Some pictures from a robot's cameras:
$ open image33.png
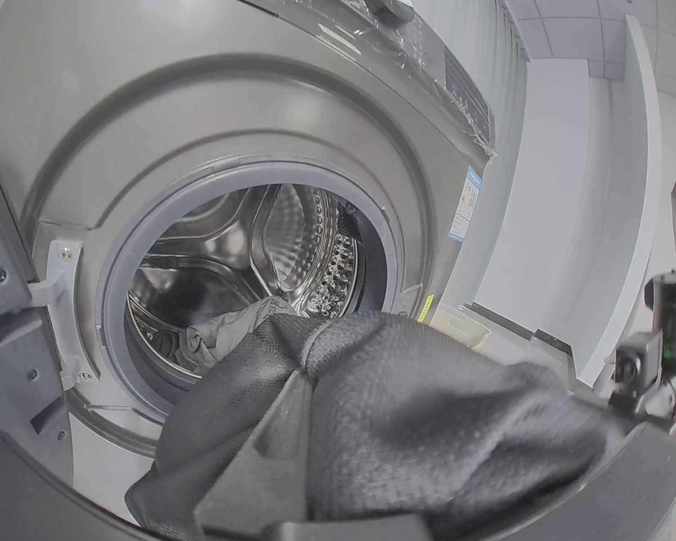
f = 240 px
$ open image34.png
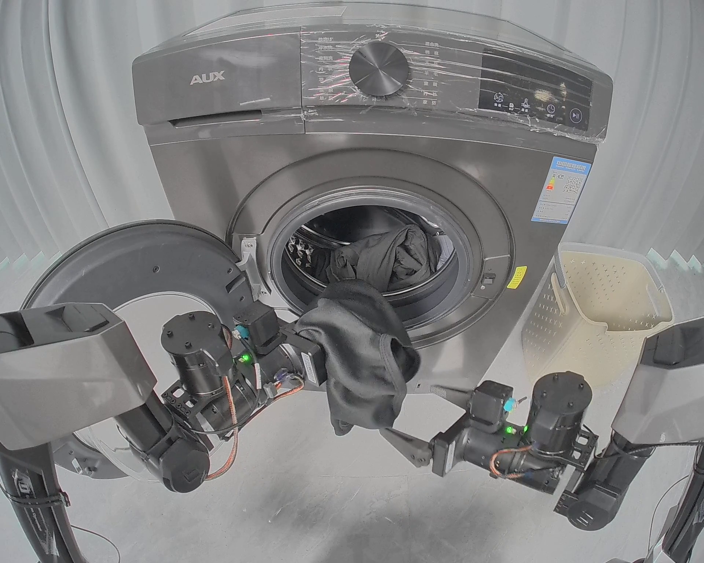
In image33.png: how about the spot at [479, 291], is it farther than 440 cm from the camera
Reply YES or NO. NO
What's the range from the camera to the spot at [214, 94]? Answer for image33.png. approx. 11.3 cm
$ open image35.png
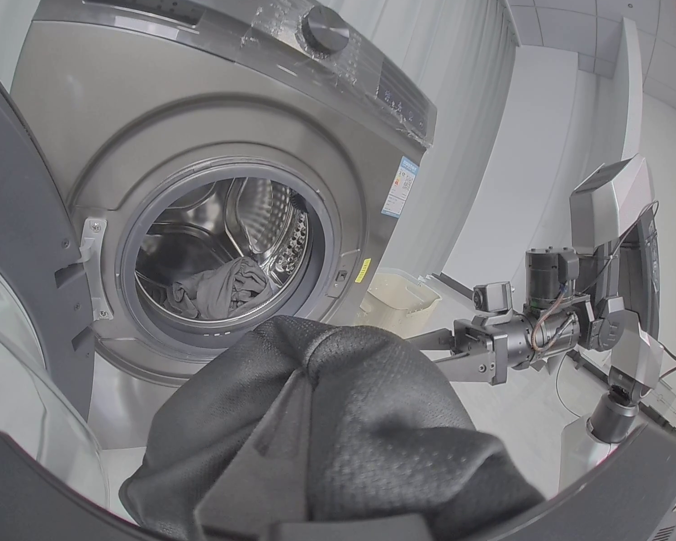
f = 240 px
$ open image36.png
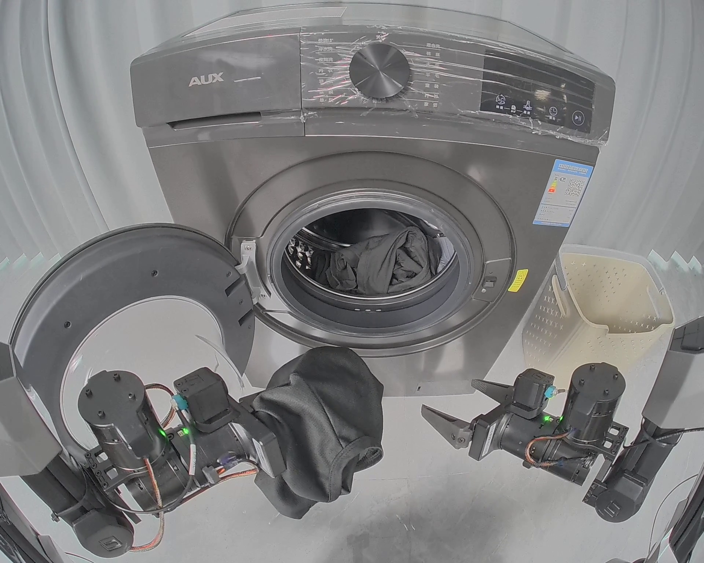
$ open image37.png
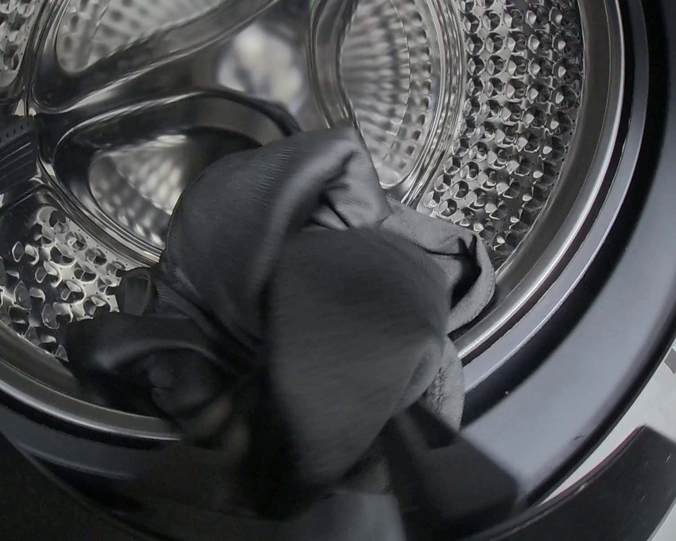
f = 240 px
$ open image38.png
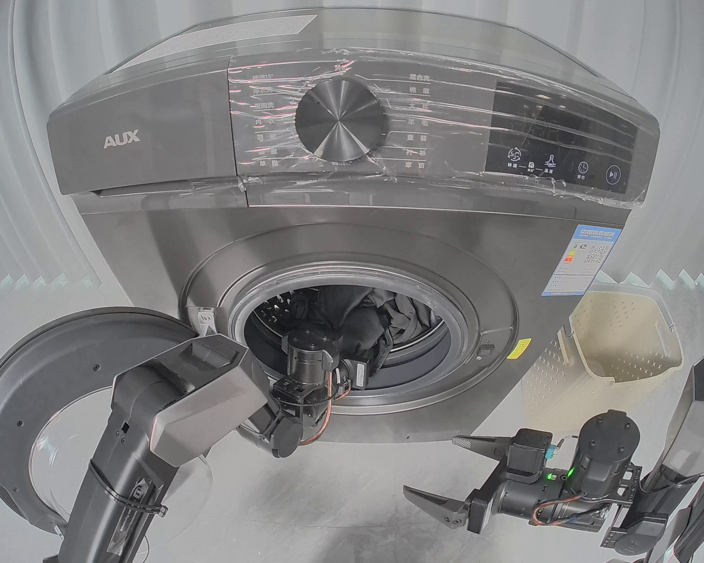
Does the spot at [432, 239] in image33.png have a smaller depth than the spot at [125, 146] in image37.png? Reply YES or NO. NO
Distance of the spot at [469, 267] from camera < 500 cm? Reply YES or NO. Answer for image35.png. YES
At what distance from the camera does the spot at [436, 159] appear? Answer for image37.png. approx. 30.0 cm
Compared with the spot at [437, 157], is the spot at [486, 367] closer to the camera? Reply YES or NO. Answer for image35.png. YES
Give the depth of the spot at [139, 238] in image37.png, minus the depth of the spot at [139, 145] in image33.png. 10.7 cm
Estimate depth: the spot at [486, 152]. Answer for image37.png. approx. 23.6 cm
